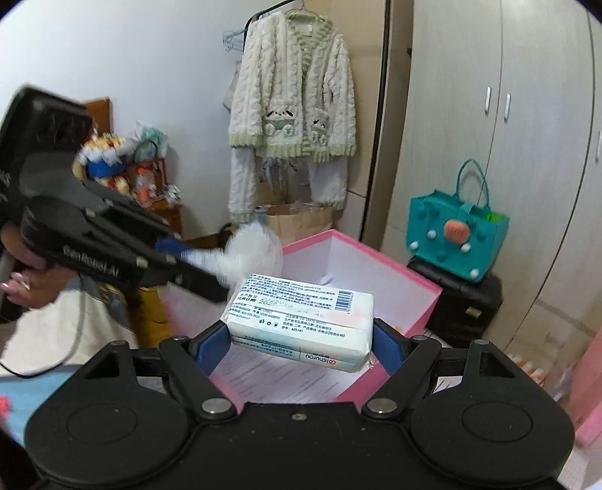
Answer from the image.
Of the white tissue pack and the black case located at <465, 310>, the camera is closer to the white tissue pack.
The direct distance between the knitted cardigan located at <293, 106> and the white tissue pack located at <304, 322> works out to 106.5 centimeters.
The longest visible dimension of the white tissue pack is 7.3 centimeters.
